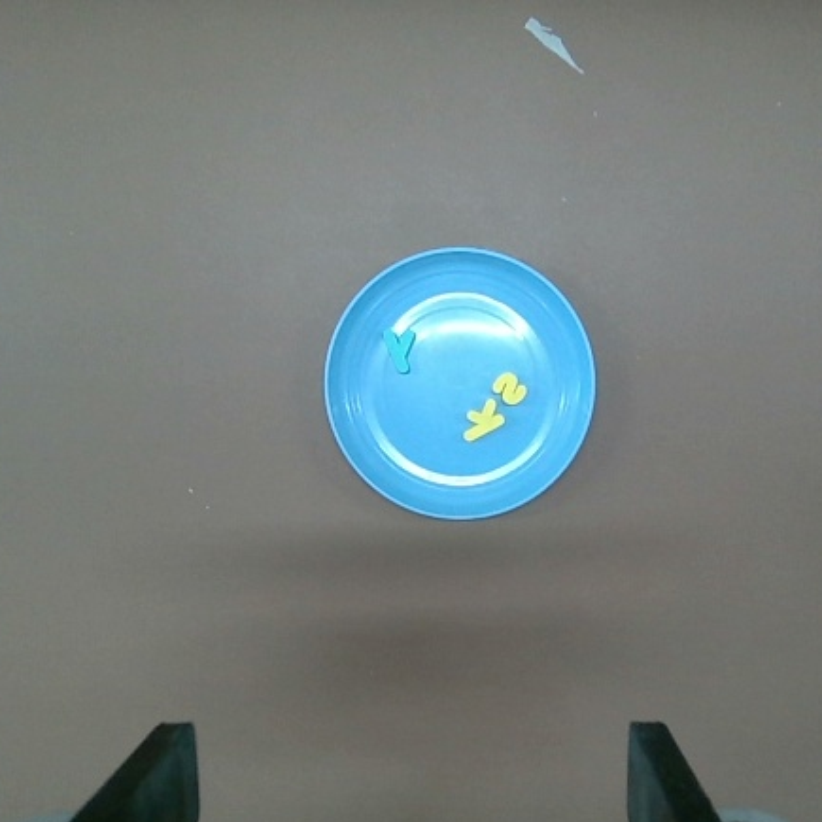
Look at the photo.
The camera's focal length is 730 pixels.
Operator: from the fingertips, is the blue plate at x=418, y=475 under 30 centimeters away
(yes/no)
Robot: no
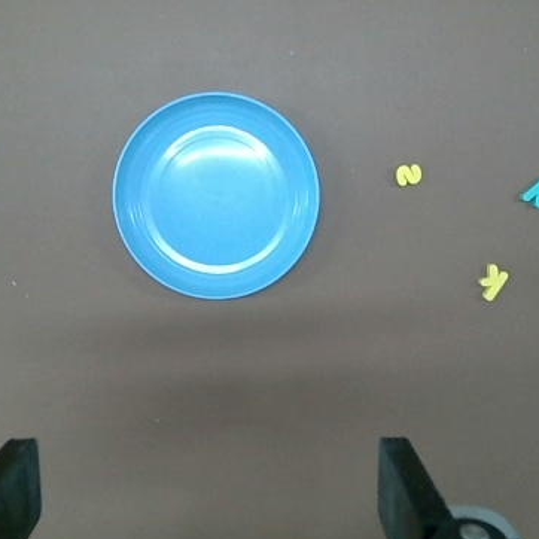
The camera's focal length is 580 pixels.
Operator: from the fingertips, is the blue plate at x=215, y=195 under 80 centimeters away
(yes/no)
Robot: yes
